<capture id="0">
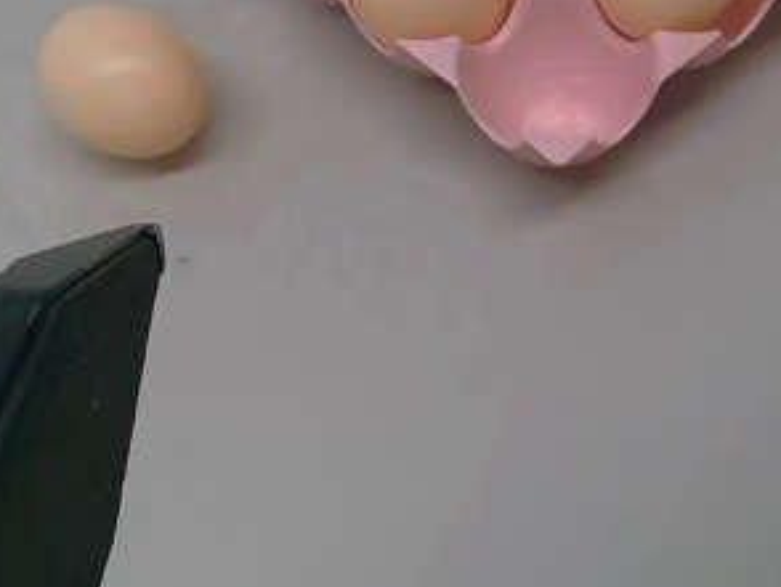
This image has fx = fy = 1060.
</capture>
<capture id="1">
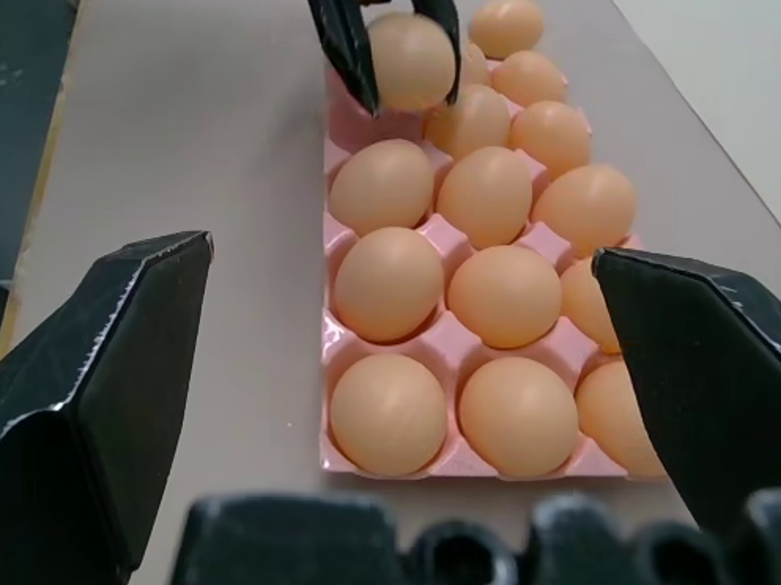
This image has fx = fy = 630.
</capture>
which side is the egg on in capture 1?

Right.

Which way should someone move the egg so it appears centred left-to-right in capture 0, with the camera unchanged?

Right.

